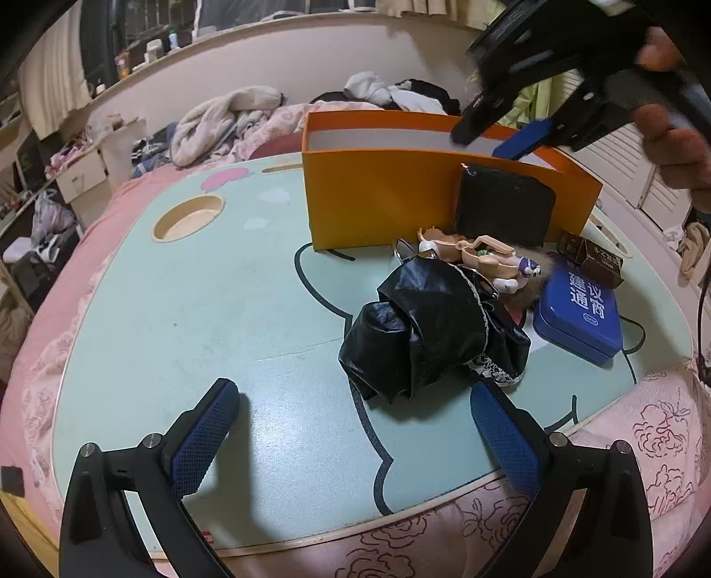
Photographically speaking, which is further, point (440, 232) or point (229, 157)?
point (229, 157)

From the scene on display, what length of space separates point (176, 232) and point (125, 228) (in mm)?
599

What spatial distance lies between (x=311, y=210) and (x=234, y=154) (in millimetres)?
476

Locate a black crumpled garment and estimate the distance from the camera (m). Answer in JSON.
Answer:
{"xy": [427, 334], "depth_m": 0.083}

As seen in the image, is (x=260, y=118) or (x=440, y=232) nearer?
(x=440, y=232)

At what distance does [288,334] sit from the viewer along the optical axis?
0.13 meters

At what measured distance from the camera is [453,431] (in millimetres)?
100

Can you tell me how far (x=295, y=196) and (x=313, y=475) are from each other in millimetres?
209

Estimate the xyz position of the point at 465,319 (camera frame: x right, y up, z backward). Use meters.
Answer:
(0.038, -0.006, -0.089)

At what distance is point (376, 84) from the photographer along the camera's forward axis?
2.671 ft

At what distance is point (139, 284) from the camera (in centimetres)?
15.5

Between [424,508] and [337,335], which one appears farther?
[337,335]

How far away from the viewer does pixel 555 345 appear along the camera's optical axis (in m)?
0.12

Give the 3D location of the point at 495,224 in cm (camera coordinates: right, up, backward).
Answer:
(7.8, 4.3, -13.4)

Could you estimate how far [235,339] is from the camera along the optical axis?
0.425 ft

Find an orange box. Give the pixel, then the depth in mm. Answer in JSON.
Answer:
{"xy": [382, 196], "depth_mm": 145}

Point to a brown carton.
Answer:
[593,262]

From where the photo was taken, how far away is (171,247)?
0.18 metres

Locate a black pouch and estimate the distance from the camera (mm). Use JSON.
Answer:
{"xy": [502, 209], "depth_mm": 129}

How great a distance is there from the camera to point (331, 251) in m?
0.17

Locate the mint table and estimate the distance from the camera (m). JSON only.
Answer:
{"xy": [200, 311], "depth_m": 0.140}

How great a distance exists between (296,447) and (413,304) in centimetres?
7.2

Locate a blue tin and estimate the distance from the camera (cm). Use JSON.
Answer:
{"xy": [578, 311], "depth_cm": 11.4}
